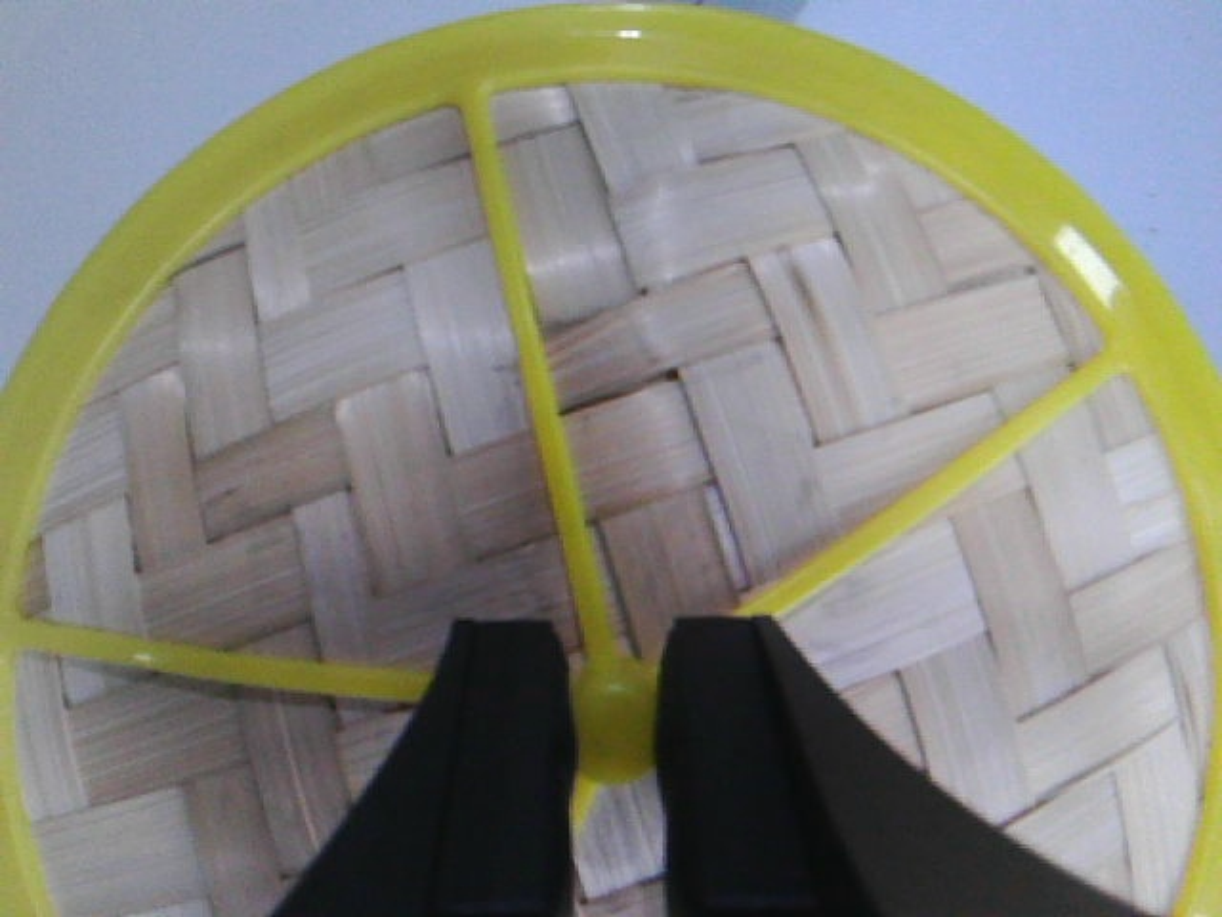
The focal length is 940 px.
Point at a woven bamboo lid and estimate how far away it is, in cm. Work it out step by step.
Position in the image: (812, 400)
Edge pixels: (45, 492), (1181, 487)
Span in pixels = √((1181 - 45)² + (492 - 487)²) = 1136 px
Actual span ≈ 18.7 cm
Depth = focal length · actual span / span in pixels = 940 · 18.7 / 1136 = 15.5 cm
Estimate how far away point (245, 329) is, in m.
0.156
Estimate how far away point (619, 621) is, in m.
0.139
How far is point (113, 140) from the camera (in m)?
0.407
